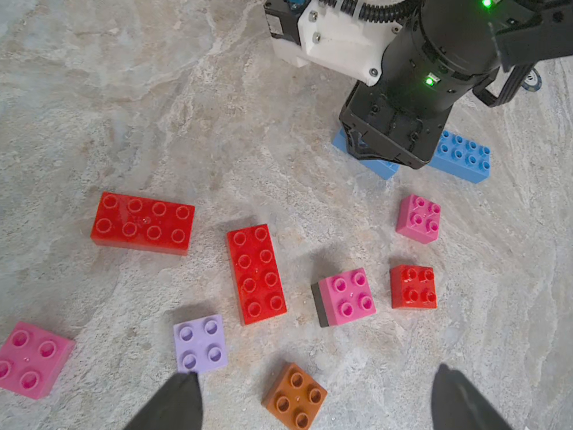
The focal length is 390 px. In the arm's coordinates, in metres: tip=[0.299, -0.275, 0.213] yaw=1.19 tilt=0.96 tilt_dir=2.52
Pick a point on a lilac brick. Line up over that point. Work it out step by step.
Lilac brick: at (200, 343)
Spot straight below the gripper: (227, 372)
Gap right in the image ≈ -0.021 m
Gap up in the image ≈ 0.015 m
Image right, in the arm's axes = (cos(yaw), sin(yaw)) = (cos(1.19), sin(1.19)) = (0.372, 0.928)
Image up, in the arm's axes = (-sin(yaw), cos(yaw)) = (-0.928, 0.372)
Move = gap right · image right + gap up · image up = -0.021 · (0.372, 0.928) + 0.015 · (-0.928, 0.372) = (-0.022, -0.014) m
Goal = tip + move = (0.299, -0.275) + (-0.022, -0.014) = (0.277, -0.289) m
Length of the move = √((-0.022)² + (-0.014)²) = 0.026 m
Lined up before moving (within 0.02 m)? 0.026 ≥ 0.02, so no
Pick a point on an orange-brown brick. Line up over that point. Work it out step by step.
Orange-brown brick: at (296, 399)
Spot straight below the gripper: (227, 372)
Gap right in the image ≈ 0.044 m
Gap up in the image ≈ -0.016 m
Image right, in the arm's axes = (cos(yaw), sin(yaw)) = (cos(1.19), sin(1.19)) = (0.372, 0.928)
Image up, in the arm's axes = (-sin(yaw), cos(yaw)) = (-0.928, 0.372)
Move = gap right · image right + gap up · image up = 0.044 · (0.372, 0.928) + (-0.016) · (-0.928, 0.372) = (0.031, 0.035) m
Goal = tip + move = (0.299, -0.275) + (0.031, 0.035) = (0.330, -0.240) m
Length of the move = √(0.031² + 0.035²) = 0.047 m
Lined up before moving (within 0.02 m)? 0.047 ≥ 0.02, so no
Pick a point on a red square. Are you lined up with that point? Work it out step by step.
Red square: at (413, 287)
Spot straight below the gripper: (227, 372)
Gap right in the image ≈ 0.142 m
Gap up in the image ≈ 0.056 m
Image right, in the arm's axes = (cos(yaw), sin(yaw)) = (cos(1.19), sin(1.19)) = (0.372, 0.928)
Image up, in the arm's axes = (-sin(yaw), cos(yaw)) = (-0.928, 0.372)
Move = gap right · image right + gap up · image up = 0.142 · (0.372, 0.928) + 0.056 · (-0.928, 0.372) = (0.001, 0.153) m
Goal = tip + move = (0.299, -0.275) + (0.001, 0.153) = (0.300, -0.122) m
Length of the move = √(0.001² + 0.153²) = 0.153 m
Lined up (within 0.02 m)? 0.153 ≥ 0.02, so no
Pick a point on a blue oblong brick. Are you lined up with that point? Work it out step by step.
Blue oblong brick: at (461, 156)
Spot straight below the gripper: (227, 372)
Gap right in the image ≈ 0.202 m
Gap up in the image ≈ 0.170 m
Image right, in the arm's axes = (cos(yaw), sin(yaw)) = (cos(1.19), sin(1.19)) = (0.372, 0.928)
Image up, in the arm's axes = (-sin(yaw), cos(yaw)) = (-0.928, 0.372)
Move = gap right · image right + gap up · image up = 0.202 · (0.372, 0.928) + 0.170 · (-0.928, 0.372) = (-0.083, 0.251) m
Goal = tip + move = (0.299, -0.275) + (-0.083, 0.251) = (0.216, -0.024) m
Length of the move = √((-0.083)² + 0.251²) = 0.264 m
Lined up (within 0.02 m)? 0.264 ≥ 0.02, so no
